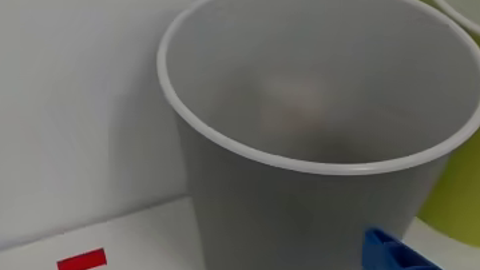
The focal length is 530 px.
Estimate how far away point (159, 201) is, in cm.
55.2
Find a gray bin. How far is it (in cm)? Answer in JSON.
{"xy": [289, 126], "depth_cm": 50.8}
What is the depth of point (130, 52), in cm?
42.2
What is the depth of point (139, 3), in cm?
39.8
